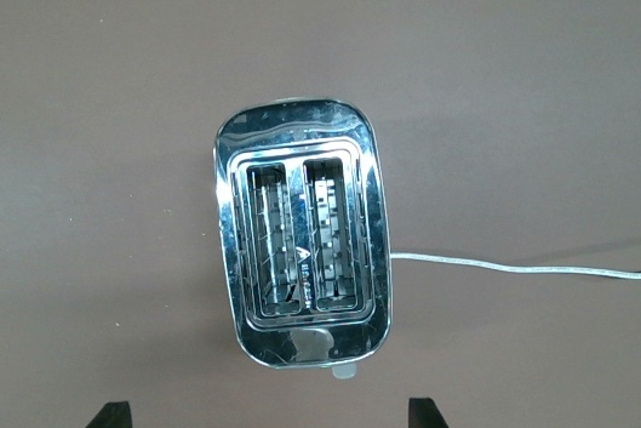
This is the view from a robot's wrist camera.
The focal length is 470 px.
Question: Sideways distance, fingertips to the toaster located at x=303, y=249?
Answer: 1.4 cm right.

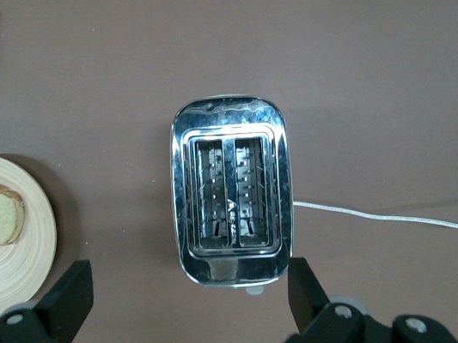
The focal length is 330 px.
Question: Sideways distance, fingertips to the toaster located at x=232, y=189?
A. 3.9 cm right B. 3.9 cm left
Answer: A.

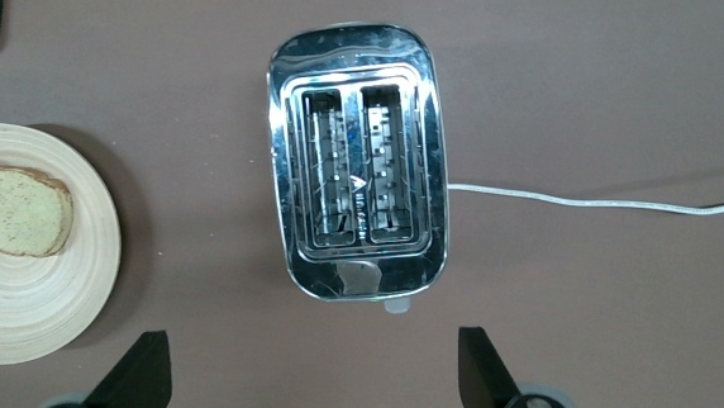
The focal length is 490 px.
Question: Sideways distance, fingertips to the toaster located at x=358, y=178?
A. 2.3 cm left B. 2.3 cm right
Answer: B.

